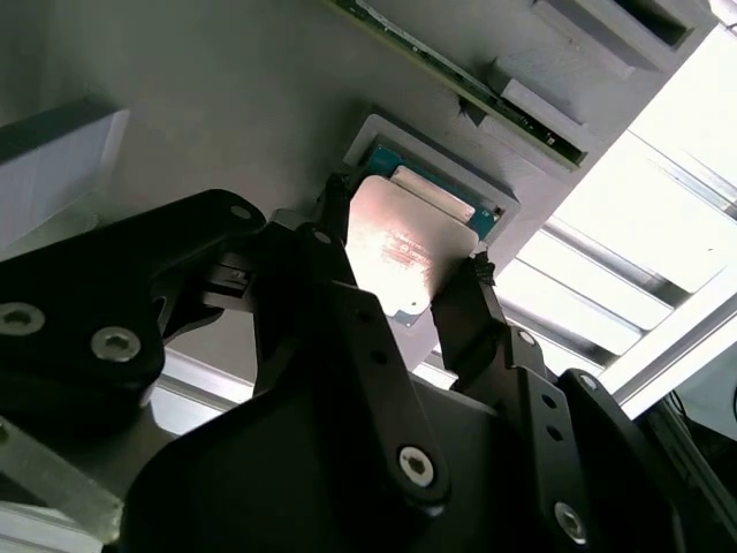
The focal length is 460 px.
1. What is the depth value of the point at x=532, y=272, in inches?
7.2
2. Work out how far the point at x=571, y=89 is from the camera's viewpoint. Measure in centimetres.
13.9
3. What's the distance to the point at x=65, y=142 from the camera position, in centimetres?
12.4
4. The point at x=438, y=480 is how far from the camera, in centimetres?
6.1
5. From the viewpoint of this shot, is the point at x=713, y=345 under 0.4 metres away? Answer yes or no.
yes
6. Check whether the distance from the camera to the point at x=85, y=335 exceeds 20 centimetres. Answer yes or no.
no
